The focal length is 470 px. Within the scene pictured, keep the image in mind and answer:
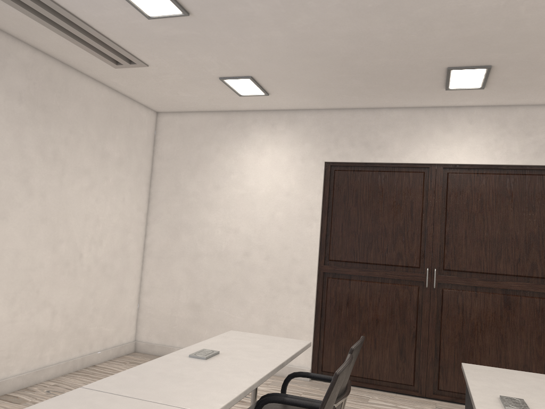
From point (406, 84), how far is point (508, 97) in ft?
3.26

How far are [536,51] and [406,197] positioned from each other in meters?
1.89

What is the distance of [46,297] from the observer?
4323 millimetres

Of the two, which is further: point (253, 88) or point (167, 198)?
point (167, 198)

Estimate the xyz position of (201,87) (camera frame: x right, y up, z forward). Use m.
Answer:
(-0.72, 1.19, 4.80)

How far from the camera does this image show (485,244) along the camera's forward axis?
4625 mm

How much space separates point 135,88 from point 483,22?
342cm

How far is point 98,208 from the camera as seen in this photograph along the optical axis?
4.94 meters

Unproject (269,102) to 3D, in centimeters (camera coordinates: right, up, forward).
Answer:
(-4, 111, 514)

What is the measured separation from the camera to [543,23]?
9.89ft

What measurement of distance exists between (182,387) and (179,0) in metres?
2.38

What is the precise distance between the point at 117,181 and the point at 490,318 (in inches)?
162

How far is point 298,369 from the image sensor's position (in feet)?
16.4

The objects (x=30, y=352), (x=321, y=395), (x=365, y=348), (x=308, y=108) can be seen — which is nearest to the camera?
(x=30, y=352)

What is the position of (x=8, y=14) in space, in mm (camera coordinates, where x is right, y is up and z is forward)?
(-1930, 1394, 3454)

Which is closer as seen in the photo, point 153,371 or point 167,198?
point 153,371

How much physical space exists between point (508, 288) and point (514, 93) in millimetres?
1825

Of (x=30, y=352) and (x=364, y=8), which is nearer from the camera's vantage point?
(x=364, y=8)

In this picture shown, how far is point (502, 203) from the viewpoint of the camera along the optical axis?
462 centimetres

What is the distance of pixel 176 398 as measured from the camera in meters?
1.82

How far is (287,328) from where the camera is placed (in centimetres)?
511

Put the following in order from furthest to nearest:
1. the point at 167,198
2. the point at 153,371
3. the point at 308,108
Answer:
1. the point at 167,198
2. the point at 308,108
3. the point at 153,371

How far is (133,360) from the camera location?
5.23 meters
